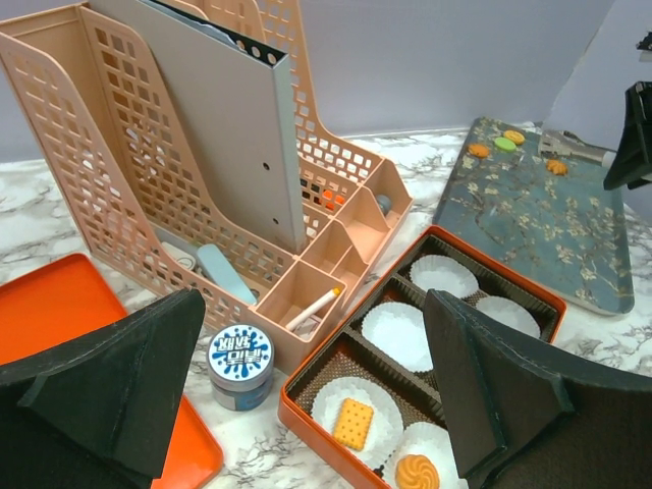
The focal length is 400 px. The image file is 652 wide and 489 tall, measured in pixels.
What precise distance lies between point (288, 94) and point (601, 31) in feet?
2.732

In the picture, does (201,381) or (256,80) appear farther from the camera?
(201,381)

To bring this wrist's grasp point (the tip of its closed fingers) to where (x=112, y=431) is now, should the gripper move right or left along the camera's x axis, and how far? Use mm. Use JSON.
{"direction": "left", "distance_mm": 42}

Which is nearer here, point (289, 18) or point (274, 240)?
point (274, 240)

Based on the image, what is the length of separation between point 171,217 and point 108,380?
0.459 metres

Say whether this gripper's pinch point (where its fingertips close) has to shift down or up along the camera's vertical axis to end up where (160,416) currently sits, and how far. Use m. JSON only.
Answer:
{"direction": "down", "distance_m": 0.029}

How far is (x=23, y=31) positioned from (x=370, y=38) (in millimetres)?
488

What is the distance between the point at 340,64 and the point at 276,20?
0.172 meters

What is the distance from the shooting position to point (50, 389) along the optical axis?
0.069 metres

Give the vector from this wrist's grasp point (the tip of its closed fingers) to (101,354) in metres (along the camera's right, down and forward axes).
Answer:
(-0.043, 0.004, -0.064)

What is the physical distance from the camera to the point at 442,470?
391 mm

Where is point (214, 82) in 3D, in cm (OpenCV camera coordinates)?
(-9.4, -13.7, 32.4)

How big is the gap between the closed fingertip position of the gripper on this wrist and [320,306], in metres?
0.286

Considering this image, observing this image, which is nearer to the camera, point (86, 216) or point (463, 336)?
point (463, 336)

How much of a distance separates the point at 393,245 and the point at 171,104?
35.5cm

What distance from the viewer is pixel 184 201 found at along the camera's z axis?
474 mm

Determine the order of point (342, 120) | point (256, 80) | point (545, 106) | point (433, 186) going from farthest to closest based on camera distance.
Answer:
point (545, 106) → point (342, 120) → point (433, 186) → point (256, 80)

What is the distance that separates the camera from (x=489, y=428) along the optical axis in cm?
9.0

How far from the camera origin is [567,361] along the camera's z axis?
81mm

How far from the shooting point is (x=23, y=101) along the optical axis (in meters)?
0.350

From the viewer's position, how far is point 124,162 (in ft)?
1.591

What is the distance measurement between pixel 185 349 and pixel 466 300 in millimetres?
462

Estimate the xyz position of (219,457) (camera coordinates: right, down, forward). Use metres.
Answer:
(-0.104, 0.197, 0.374)

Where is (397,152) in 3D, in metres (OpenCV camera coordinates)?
(0.131, -0.187, 0.767)

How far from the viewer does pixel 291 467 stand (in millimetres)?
381

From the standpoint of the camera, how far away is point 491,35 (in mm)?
730

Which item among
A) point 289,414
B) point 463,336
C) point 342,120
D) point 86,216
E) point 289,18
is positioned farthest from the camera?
point 342,120
